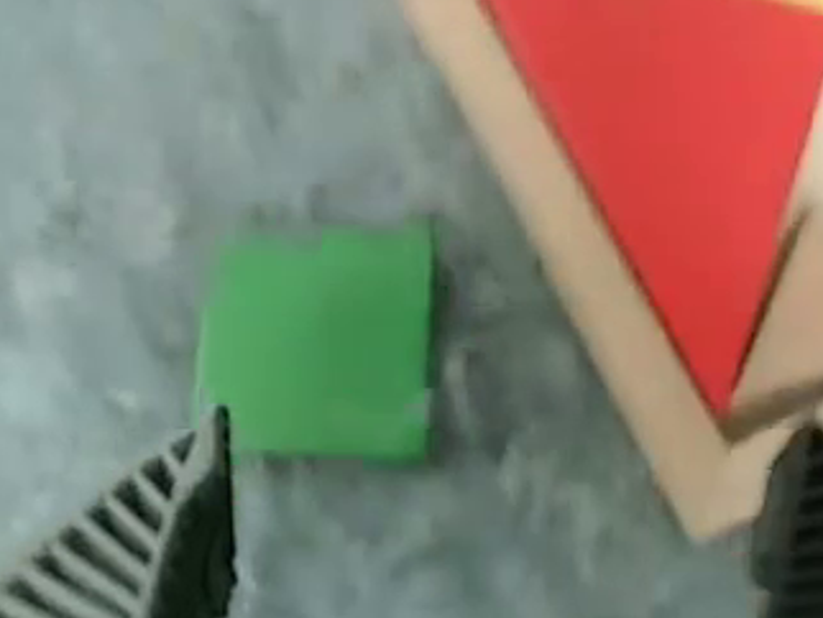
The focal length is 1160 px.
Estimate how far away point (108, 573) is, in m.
0.097
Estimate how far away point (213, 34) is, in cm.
17.8
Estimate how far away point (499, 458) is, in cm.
17.0
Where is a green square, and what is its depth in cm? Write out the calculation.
Location: (320, 346)
Edge pixels: (199, 330), (439, 342)
Apparent span = sqrt((439 - 199)^2 + (342 - 330)^2) = 240 px
Actual span ≈ 3.4 cm
Distance = focal length * actual span / apparent span = 1160 * 3.4 / 240 = 16.4 cm
